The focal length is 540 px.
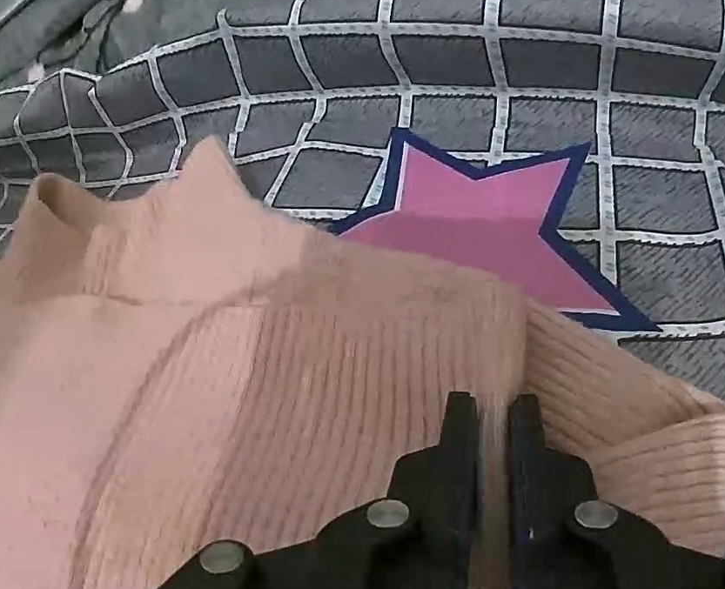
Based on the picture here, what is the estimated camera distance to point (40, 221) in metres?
0.215

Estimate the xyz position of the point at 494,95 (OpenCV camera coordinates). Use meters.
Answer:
(0.052, -0.082, 0.206)

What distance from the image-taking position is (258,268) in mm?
175

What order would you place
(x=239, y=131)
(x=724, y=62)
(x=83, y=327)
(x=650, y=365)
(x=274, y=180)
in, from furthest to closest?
(x=239, y=131) → (x=274, y=180) → (x=83, y=327) → (x=724, y=62) → (x=650, y=365)

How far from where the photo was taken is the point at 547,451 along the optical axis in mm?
92

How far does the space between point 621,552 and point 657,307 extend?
0.316 feet

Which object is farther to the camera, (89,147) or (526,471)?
(89,147)

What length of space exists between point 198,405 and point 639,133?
0.604 feet

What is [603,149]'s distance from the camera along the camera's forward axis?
186 mm

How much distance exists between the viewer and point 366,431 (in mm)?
124

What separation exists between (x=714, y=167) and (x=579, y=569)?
168mm

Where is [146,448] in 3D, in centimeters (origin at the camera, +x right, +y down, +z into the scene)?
(-6.1, 4.1, 13.5)

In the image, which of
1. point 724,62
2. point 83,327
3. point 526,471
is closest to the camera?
point 526,471

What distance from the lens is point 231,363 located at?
0.490ft

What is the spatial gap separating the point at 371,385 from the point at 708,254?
11.2 cm

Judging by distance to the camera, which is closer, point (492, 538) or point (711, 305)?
point (492, 538)

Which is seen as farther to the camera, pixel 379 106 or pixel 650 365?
pixel 379 106

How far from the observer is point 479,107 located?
209 millimetres

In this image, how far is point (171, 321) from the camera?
169mm

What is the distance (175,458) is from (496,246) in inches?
4.57

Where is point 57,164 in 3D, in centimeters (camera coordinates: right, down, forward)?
(-19.9, -7.6, 29.5)

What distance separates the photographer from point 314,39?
20.6 centimetres

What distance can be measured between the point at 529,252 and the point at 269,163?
4.59 inches
